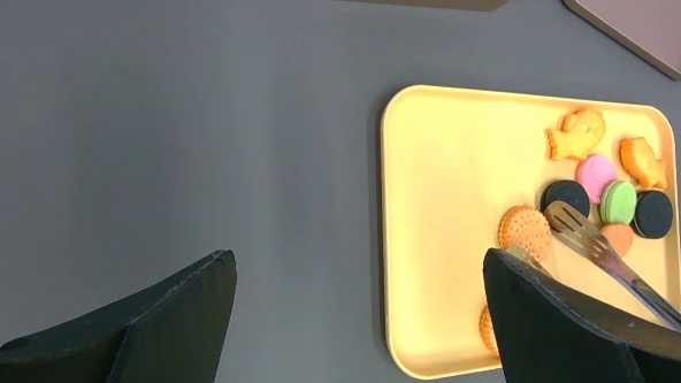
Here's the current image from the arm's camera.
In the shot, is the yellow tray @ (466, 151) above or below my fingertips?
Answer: The yellow tray @ (466, 151) appears above the fingertips in the shot.
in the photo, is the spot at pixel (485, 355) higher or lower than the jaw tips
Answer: The spot at pixel (485, 355) is lower in the photo.
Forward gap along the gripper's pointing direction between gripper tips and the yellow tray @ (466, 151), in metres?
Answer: Approx. 0.185 m.
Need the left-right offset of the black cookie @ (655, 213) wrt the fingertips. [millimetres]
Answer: 276 mm to the right, roughly.
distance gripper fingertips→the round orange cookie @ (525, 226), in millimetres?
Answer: About 256 mm from the round orange cookie @ (525, 226).
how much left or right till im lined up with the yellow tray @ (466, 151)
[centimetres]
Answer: About 8.7 cm to the right.
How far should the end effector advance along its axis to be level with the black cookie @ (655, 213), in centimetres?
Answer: The black cookie @ (655, 213) is 18.1 cm ahead.
